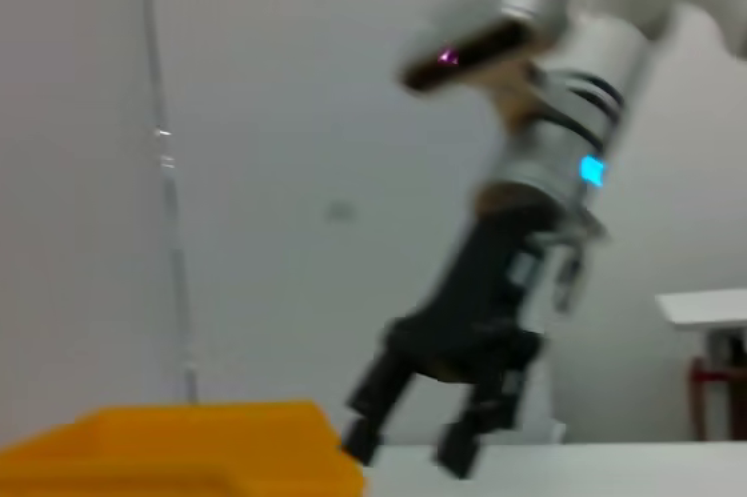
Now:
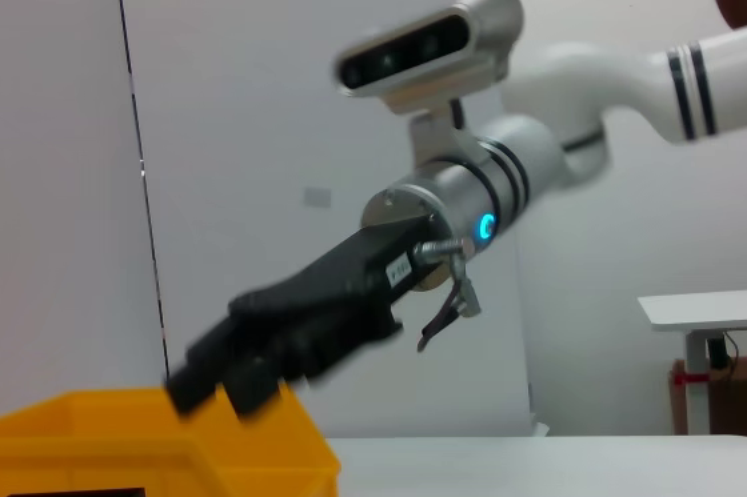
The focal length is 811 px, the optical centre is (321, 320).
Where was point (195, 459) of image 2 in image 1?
[226, 480]
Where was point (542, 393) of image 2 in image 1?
[559, 392]
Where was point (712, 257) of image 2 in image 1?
[730, 254]
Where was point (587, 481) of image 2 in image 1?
[609, 491]
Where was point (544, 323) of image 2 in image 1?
[561, 322]
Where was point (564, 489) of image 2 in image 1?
out of view
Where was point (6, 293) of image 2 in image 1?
[34, 312]
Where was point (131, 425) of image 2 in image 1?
[160, 442]
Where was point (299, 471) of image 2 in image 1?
[325, 486]
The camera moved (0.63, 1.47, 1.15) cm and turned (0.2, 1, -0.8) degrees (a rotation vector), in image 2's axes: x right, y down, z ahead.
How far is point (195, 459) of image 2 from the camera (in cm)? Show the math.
In image 1: (226, 480)
Lens distortion: small
Corrected for the turn = (226, 480) rotated by (-0.2, -1, 0.8) degrees = (209, 482)
Shift in y = 482 - 459 = 23 px
Pixels from centre = 482 - 320 = 162 px
Depth = (focal length * move down - pixels from centre * move ahead) / shift = (811 * 1.47 - 162 * 1.15) / 23 = (1192.17 - 186.3) / 23 = 1005.87 / 23 = 43.7 cm
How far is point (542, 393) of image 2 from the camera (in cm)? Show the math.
In image 1: (559, 392)
Lens distortion: small
Corrected for the turn = (559, 392) rotated by (-0.2, -1, 0.8) degrees = (543, 398)
Shift in y = 398 - 393 = 5 px, too small to triangulate
Depth: about 243.4 cm
